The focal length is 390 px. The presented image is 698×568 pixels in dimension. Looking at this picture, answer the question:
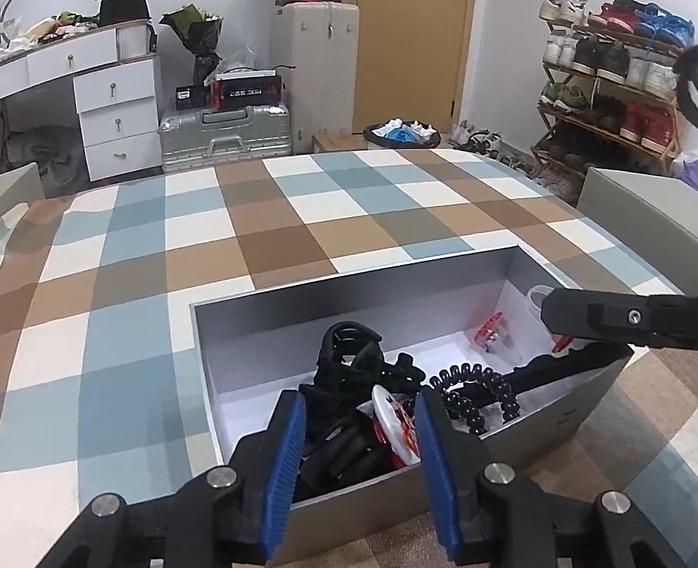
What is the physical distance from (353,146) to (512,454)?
138.7 centimetres

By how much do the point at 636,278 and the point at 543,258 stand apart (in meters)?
0.11

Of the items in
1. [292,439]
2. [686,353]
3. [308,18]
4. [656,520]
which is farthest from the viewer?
[308,18]

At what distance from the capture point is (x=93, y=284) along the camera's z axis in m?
0.27

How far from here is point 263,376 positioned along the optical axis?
0.20m

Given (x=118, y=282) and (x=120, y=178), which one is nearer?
(x=118, y=282)

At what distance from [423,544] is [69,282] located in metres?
0.32

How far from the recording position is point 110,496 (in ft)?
0.21

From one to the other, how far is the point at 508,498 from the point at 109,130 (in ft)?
5.60

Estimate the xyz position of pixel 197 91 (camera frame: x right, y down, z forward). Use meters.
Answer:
(-0.565, -0.722, 1.267)

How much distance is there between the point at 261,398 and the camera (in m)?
0.20

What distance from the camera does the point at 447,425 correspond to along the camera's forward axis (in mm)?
97

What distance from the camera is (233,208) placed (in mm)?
381

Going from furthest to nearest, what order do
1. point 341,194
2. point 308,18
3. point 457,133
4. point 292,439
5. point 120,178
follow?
point 457,133
point 120,178
point 308,18
point 341,194
point 292,439

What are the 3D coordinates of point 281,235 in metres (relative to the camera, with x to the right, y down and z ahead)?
(-0.059, -0.042, 0.339)

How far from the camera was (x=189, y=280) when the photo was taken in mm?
281

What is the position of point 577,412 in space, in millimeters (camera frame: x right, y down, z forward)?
(106, 58, 154)

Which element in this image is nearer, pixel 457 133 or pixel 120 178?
pixel 120 178

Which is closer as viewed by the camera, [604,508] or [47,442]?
[604,508]

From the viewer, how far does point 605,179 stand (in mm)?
443

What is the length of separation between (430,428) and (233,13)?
2071 mm

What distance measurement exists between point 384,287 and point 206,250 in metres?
0.18

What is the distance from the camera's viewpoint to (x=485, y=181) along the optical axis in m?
0.49
